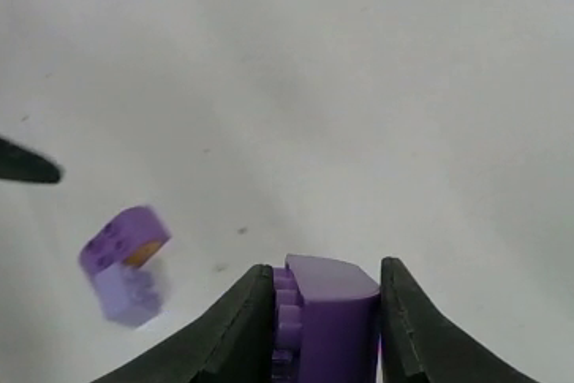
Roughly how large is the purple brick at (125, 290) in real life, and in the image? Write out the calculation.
Real span ≈ 4.2 cm
Edges: (115, 265), (140, 325)
Span in pixels = √((140 - 115)² + (325 - 265)²) = 65 px
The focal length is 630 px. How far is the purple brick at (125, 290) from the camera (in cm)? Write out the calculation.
Distance = focal length × real span / span in pixels = 630 × 4.2 / 65 = 40.7 cm
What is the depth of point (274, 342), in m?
0.124
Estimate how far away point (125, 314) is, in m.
0.380
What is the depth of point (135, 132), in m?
0.463
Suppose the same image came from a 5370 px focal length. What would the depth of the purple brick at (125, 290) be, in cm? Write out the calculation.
Distance = focal length × real span / span in pixels = 5370 × 4.2 / 65 = 347.0 cm
